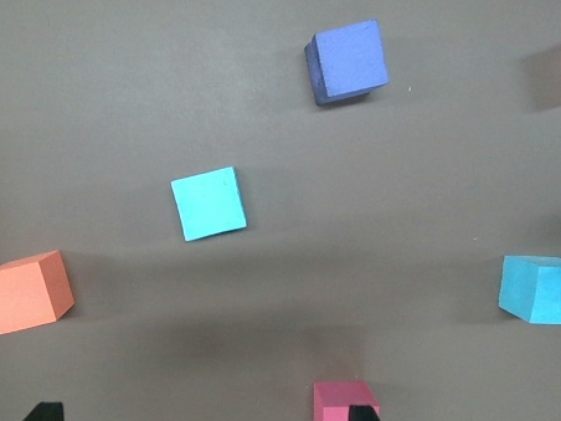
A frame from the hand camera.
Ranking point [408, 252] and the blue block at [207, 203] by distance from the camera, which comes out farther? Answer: point [408, 252]
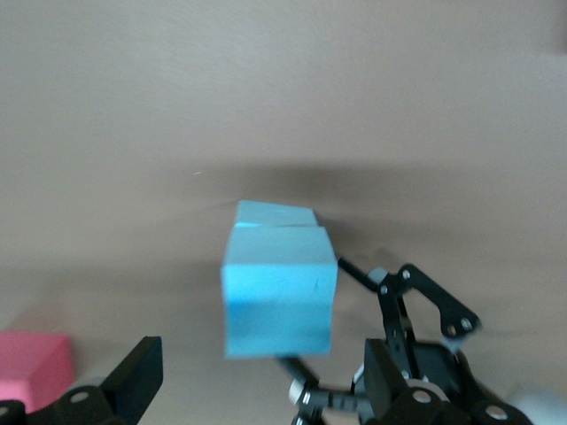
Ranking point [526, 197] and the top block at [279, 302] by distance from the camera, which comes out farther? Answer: point [526, 197]
